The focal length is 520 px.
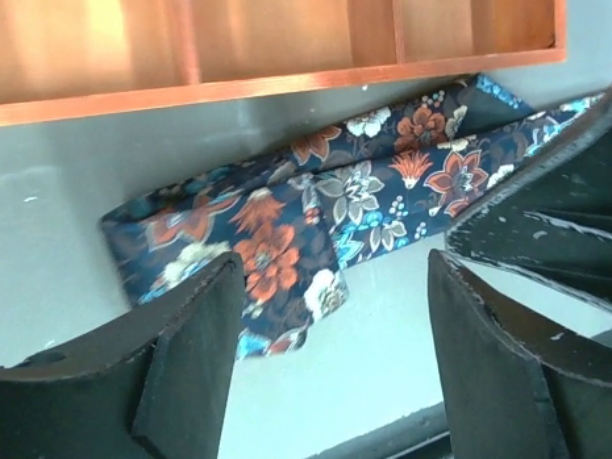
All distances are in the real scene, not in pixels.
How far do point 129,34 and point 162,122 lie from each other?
0.126 ft

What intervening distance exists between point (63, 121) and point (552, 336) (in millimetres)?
202

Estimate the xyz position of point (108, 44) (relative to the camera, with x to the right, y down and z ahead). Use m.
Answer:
(-0.081, -0.076, 0.210)

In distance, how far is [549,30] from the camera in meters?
0.230

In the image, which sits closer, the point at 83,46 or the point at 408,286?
the point at 83,46

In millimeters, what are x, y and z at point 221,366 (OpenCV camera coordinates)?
(-20, 33, 126)

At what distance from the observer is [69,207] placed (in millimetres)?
223

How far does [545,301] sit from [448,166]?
0.133m

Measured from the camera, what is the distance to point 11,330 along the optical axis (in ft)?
0.746

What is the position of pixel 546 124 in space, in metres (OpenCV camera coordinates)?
(0.137, -0.060, 0.282)

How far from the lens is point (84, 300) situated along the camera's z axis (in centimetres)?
23.4

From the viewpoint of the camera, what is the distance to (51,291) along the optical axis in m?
0.229

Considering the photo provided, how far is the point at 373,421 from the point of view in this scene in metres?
0.303

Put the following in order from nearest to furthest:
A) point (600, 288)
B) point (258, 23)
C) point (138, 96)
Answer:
point (600, 288) → point (138, 96) → point (258, 23)

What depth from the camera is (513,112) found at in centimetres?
27.9

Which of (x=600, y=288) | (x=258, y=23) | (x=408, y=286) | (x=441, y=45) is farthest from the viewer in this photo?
(x=408, y=286)

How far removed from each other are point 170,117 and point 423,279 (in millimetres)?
162

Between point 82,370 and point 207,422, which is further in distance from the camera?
point 207,422

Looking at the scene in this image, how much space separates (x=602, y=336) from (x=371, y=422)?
0.181 metres

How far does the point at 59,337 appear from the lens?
23.5 centimetres

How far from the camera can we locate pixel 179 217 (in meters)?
0.186

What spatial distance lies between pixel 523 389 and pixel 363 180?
0.601 ft

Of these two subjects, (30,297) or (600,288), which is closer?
(600,288)
